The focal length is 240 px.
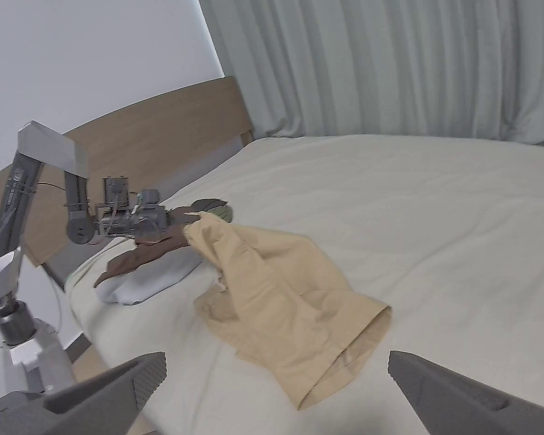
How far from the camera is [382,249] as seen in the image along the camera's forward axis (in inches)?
19.95

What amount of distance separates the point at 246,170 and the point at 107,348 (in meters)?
0.932

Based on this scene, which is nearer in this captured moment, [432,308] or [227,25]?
[432,308]

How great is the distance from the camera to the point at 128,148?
1.026 m

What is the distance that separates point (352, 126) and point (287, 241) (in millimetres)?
1114

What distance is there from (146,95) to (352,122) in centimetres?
115.9

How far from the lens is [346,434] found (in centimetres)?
23.7

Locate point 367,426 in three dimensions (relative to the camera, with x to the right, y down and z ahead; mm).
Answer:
(127, 274, 236)

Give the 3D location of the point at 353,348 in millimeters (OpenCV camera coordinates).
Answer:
(128, 204, 336)

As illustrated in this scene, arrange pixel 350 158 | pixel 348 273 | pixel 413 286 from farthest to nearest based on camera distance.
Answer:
pixel 350 158, pixel 348 273, pixel 413 286

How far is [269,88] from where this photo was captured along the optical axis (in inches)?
56.05

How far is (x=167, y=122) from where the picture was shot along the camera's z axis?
46.27 inches

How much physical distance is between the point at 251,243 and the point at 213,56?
1524 mm

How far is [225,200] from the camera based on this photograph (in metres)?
0.957

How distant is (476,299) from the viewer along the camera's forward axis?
328 mm

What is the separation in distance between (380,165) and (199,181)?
874 millimetres

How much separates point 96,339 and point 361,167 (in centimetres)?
104.0

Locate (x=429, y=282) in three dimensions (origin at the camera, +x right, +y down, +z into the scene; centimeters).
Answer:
(29.7, 11.9, 39.3)

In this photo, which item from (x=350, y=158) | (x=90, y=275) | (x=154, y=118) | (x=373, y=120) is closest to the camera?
(x=90, y=275)

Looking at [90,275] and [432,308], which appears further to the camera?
[90,275]

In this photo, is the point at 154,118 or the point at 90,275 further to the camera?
the point at 154,118

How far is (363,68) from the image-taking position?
110.3cm

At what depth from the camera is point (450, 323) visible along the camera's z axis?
1.030ft
